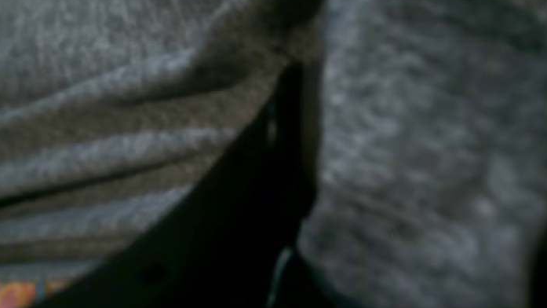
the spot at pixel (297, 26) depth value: 5 inches
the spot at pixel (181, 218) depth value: 3 inches
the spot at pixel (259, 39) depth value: 5 inches
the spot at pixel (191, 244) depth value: 3 inches
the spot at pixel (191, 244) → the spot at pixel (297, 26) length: 3 inches
